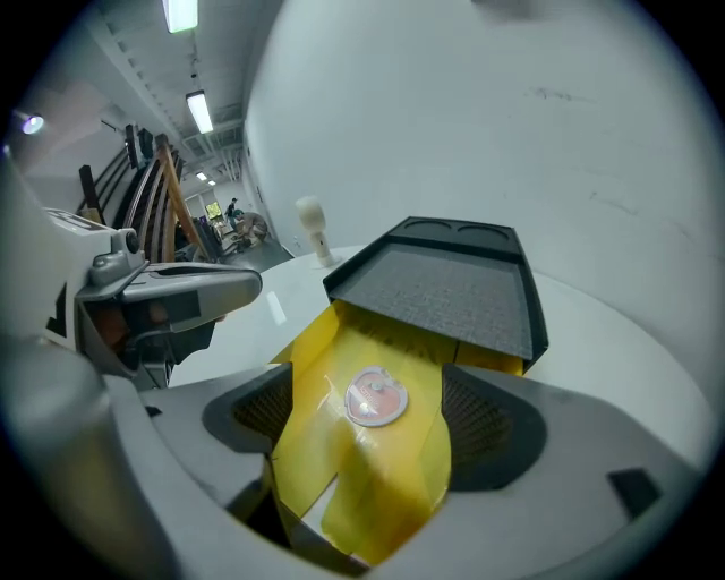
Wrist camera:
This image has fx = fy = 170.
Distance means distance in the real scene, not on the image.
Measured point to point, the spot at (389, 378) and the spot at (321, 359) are 8 centimetres apart.
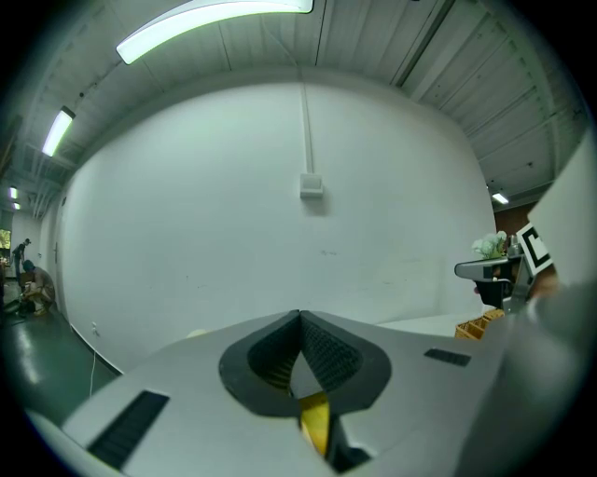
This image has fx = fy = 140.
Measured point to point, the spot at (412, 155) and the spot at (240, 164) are 98 centimetres apart.
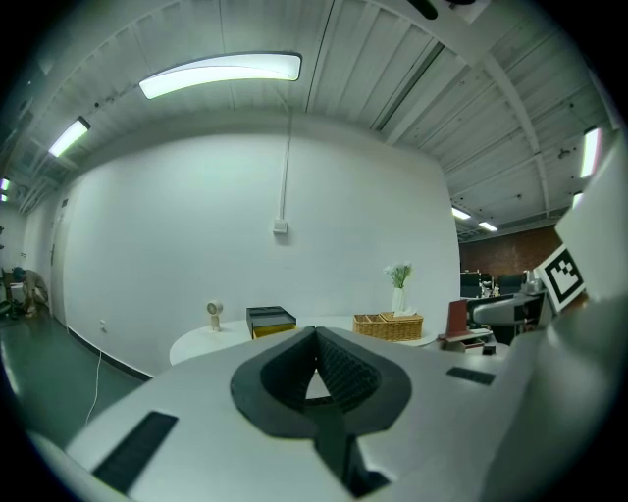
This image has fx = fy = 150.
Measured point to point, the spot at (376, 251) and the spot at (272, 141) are 129 centimetres apart.
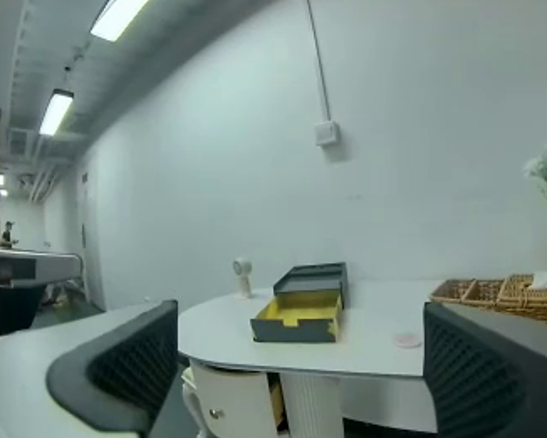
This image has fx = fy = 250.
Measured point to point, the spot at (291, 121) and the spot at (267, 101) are 20 centimetres apart.
